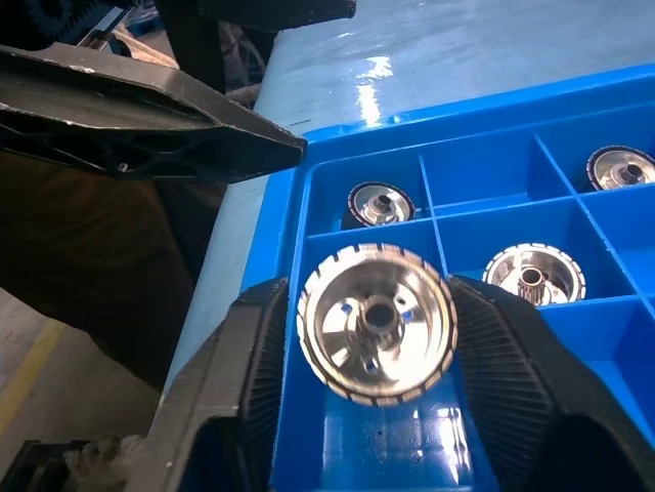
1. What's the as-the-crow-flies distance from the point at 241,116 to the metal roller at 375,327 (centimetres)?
6.0 centimeters
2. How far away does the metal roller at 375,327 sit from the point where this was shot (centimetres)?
10.2 centimeters
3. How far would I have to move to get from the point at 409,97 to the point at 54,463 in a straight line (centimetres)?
98.0 centimeters
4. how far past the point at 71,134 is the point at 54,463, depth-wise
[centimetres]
74.4 centimeters
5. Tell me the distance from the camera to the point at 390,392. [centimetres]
9.5 centimeters
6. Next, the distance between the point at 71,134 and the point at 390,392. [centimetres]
9.0 centimeters
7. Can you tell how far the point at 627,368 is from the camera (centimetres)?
14.4 centimeters
